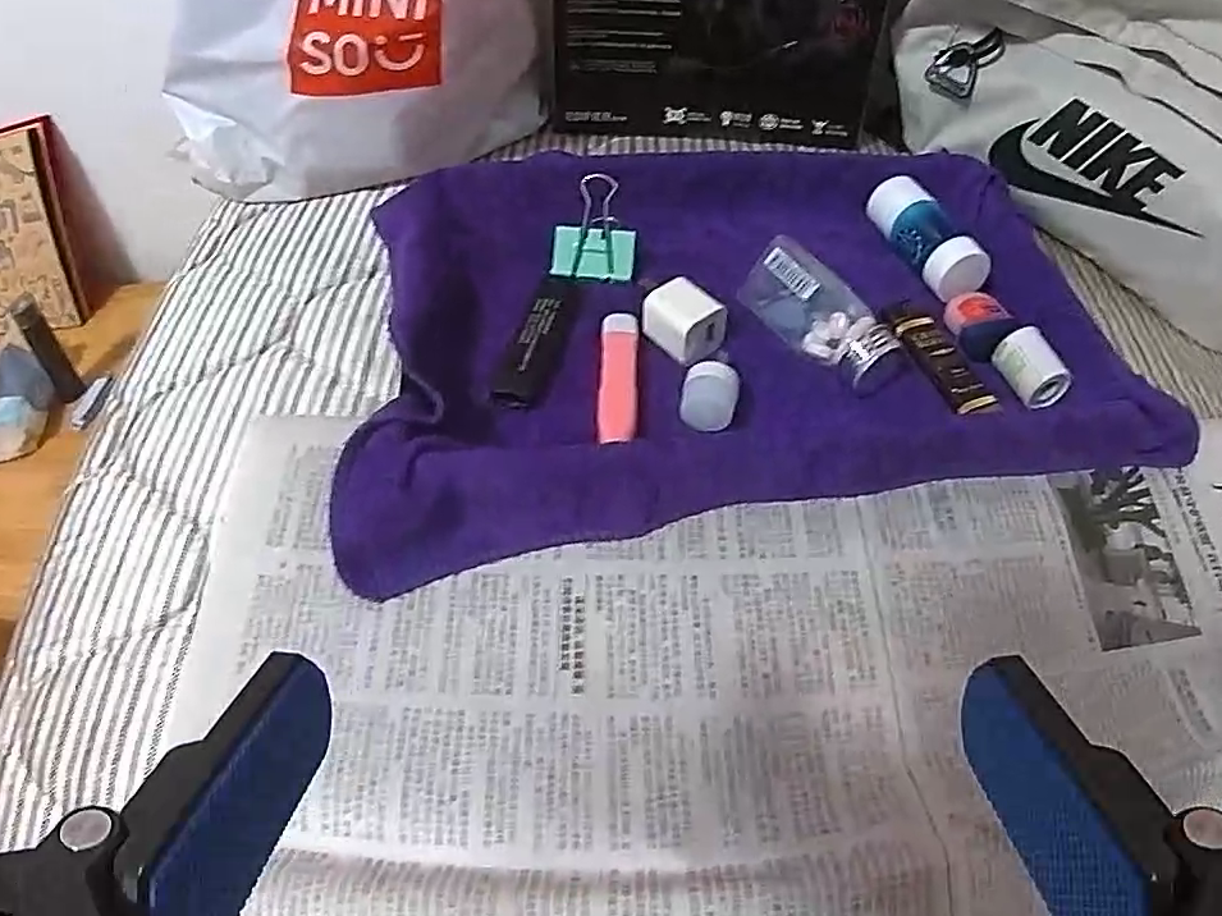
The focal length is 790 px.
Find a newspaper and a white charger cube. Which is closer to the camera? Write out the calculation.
Newspaper: pixel (648, 900), depth ≈ 21.4 cm
White charger cube: pixel (683, 317), depth ≈ 34.7 cm
Compare the depths: 21.4 < 34.7
Closer to the camera: newspaper
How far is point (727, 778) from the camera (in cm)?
24.8
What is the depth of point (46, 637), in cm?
26.2
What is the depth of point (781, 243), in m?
0.36
